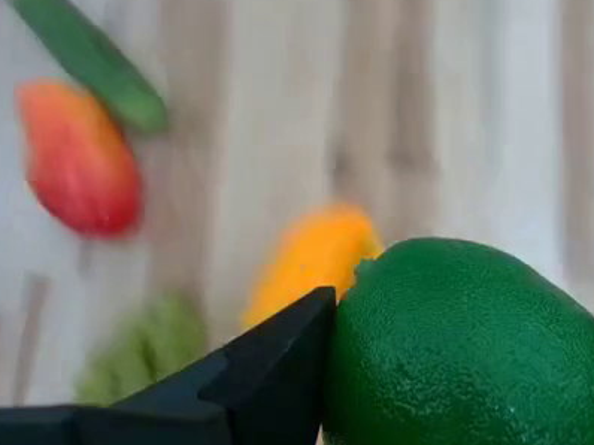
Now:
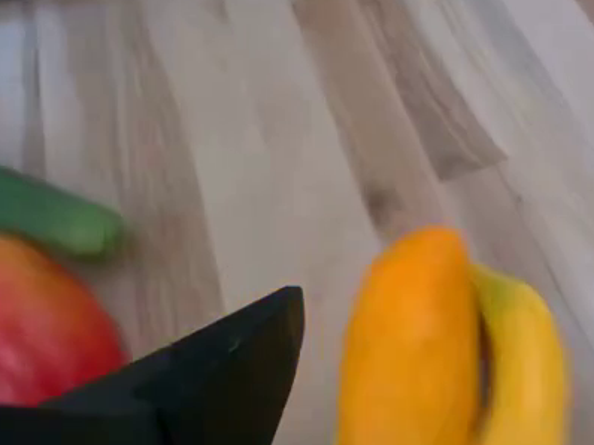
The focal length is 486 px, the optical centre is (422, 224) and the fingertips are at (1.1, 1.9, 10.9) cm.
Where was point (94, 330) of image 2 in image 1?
[128, 184]
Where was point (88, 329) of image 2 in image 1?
[124, 182]
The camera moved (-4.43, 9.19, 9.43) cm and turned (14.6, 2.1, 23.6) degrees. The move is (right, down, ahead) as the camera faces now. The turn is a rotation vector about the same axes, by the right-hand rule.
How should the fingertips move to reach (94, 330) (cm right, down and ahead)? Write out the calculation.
Match in image 1: (128, 184)
Lens distortion: small
Corrected for the turn = (128, 184) rotated by (-14.6, -2.1, -23.6) degrees = (125, 440)
Parallax in y = 440 − 330 = 110 px
Pixels from centre = 440 − 224 = 216 px
Depth = (focal length × move down − pixels from centre × move ahead) ÷ parallax = (486 × 9.19 − 216 × 9.43) ÷ 110 = (4466.34 − 2036.88) ÷ 110 = 2429.46 ÷ 110 = 22.1 cm
Right of the camera ≈ -15.1 cm
Down from the camera ≈ 4.9 cm
Offset = (right, down, depth) − fingertips = (-15.1, 4.9, 22.1) − (1.1, 1.9, 10.9) = (-16.2, 3.0, 11.2) cm
Is that point where the fingertips would close? no
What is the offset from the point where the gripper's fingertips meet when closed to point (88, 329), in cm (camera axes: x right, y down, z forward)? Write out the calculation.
Match in image 1: (124, 182)
Lens distortion: small
Corrected for the turn = (124, 182) rotated by (-14.6, -2.1, -23.6) degrees = (120, 440)
Parallax in y = 440 − 329 = 111 px
Pixels from centre = 440 − 224 = 216 px
Depth = (focal length × move down − pixels from centre × move ahead) ÷ parallax = (486 × 9.19 − 216 × 9.43) ÷ 111 = (4466.34 − 2036.88) ÷ 111 = 2429.46 ÷ 111 = 21.9 cm
Right of the camera ≈ -15.2 cm
Down from the camera ≈ 4.8 cm
Offset = (right, down, depth) − fingertips = (-15.2, 4.8, 21.9) − (1.1, 1.9, 10.9) = (-16.3, 2.9, 11.0) cm
Is that point where the fingertips would close? no
